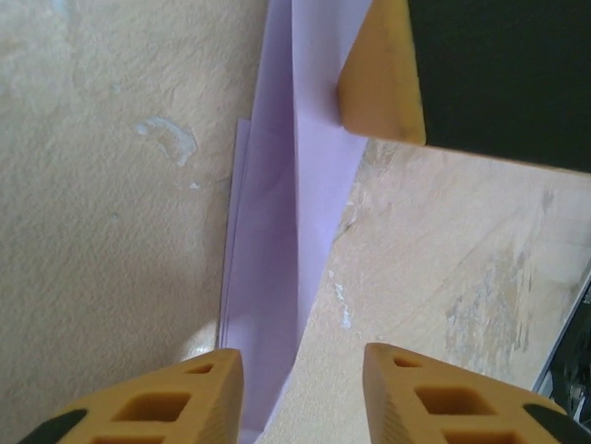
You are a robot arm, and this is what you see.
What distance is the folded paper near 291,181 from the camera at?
Approx. 117 mm.
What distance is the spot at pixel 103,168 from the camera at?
Approx. 85 mm.
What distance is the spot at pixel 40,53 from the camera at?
Approx. 76 mm.
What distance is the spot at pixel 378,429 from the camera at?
Approx. 81 mm.
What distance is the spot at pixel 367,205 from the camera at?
Approx. 144 mm.
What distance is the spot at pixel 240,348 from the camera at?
Approx. 112 mm.
